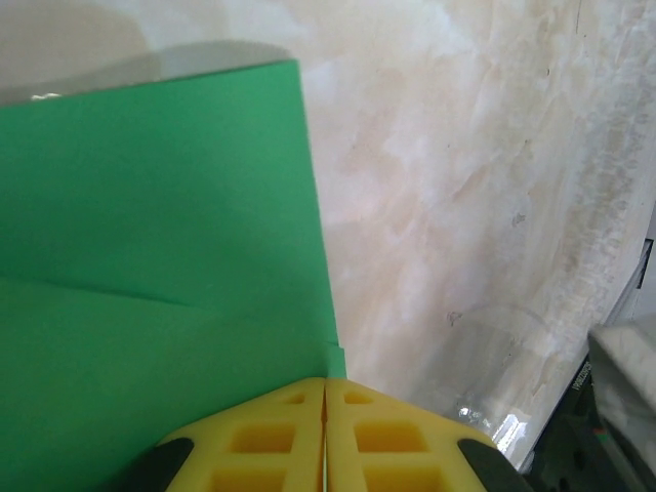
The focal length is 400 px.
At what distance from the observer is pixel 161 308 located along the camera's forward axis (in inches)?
2.43

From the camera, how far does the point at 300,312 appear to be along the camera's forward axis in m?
0.08

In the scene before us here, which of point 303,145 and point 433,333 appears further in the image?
point 433,333

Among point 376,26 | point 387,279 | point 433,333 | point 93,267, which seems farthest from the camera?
point 433,333

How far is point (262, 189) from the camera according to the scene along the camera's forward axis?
0.07m

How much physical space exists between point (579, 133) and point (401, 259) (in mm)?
148

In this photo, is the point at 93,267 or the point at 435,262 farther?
the point at 435,262

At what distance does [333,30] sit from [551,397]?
340 mm

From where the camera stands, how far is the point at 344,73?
0.07m

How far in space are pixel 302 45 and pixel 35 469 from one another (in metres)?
0.07

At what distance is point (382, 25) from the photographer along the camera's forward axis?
79 mm

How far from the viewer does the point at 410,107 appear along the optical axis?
0.09 m

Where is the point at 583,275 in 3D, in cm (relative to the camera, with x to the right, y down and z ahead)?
(18.7, 1.8, 28.4)

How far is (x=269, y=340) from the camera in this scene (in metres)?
0.08

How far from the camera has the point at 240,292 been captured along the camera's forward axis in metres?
0.07

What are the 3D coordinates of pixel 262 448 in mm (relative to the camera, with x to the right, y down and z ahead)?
(-10, 35, 72)

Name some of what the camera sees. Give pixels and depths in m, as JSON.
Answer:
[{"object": "green paper", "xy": [154, 256], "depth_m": 0.059}]

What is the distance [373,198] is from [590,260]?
0.890 feet
